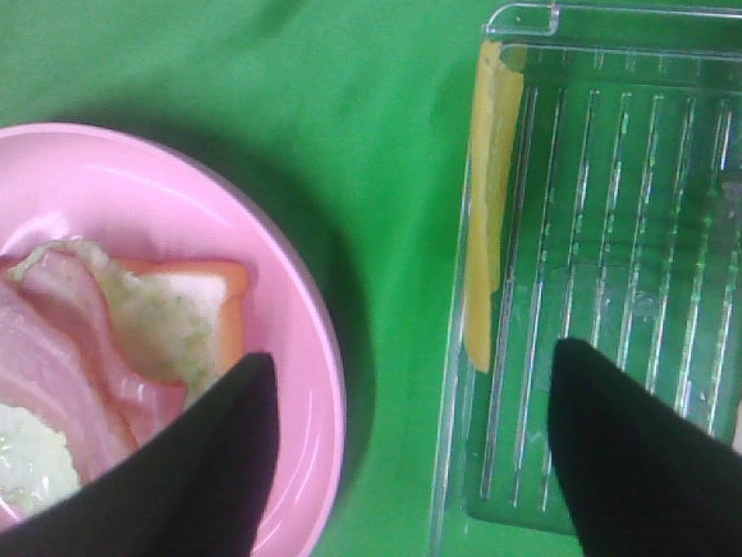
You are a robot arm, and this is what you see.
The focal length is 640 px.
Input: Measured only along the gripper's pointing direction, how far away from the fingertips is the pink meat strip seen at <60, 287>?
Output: The forward distance from the fingertips along the gripper's axis to the pink meat strip seen at <60, 287> is 111 mm.
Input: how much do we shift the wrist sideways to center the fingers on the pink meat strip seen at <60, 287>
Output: The left/right displacement of the pink meat strip seen at <60, 287> relative to the tool tip is 121 mm to the left.
